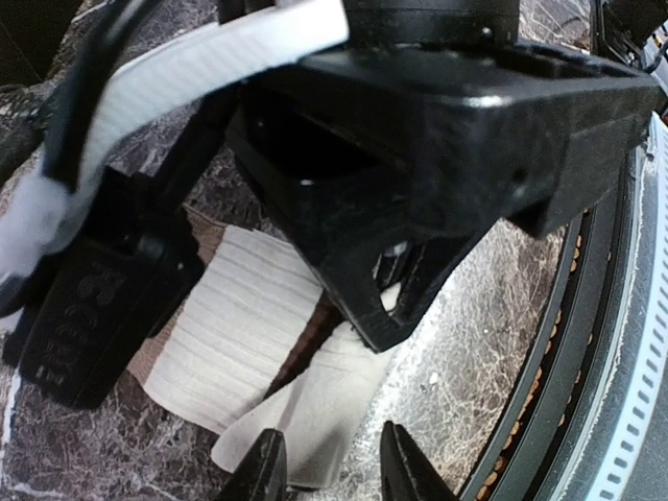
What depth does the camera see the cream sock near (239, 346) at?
About 12.9 centimeters.
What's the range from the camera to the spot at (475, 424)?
About 14.1 centimeters.
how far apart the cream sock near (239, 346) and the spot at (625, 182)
About 27.3 centimeters.
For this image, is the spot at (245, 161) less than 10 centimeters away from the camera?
Yes.
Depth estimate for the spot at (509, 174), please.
About 2.8 centimeters.
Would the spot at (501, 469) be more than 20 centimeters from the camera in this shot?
No.
